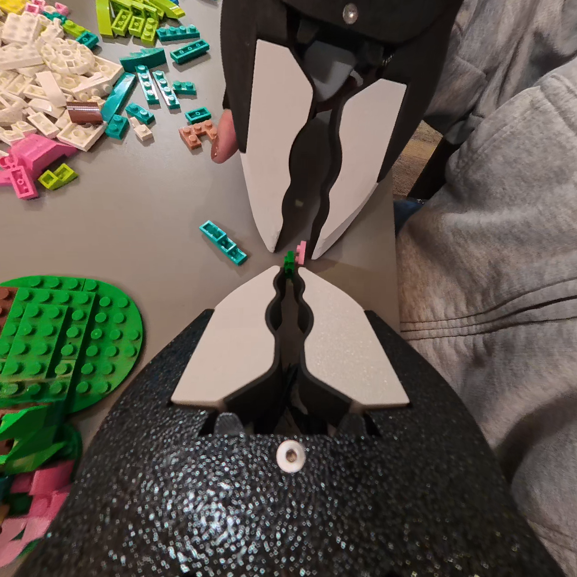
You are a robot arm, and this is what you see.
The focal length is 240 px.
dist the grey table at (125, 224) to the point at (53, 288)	5 cm
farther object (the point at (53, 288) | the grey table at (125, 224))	the grey table at (125, 224)
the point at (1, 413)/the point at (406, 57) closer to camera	the point at (1, 413)
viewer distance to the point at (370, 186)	13 cm
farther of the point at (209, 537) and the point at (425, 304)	the point at (425, 304)
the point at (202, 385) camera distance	7 cm
